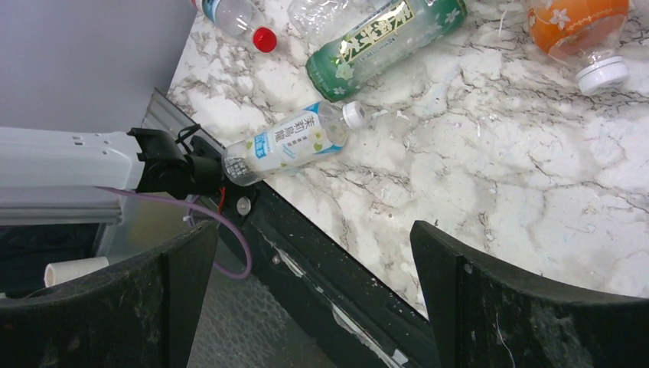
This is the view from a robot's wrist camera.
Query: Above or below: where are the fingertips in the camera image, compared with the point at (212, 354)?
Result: In the camera image, the fingertips are above the point at (212, 354).
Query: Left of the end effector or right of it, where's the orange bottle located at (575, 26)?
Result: right
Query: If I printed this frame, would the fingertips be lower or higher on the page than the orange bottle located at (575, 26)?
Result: In the frame, the fingertips appear lower than the orange bottle located at (575, 26).
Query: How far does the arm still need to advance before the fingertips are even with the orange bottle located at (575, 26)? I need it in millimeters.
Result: Roughly 168 mm ahead of the tips.
